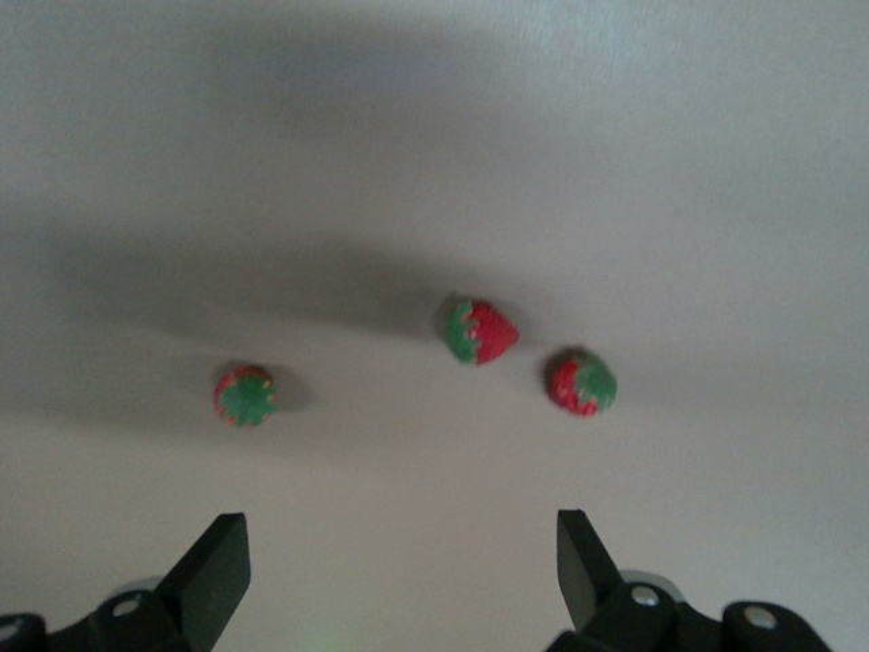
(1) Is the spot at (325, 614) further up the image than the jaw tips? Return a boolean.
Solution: false
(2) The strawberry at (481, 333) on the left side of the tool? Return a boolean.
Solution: false
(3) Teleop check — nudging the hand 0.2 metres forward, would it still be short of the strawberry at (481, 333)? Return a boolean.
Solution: false
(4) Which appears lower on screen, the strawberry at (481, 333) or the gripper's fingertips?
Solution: the gripper's fingertips
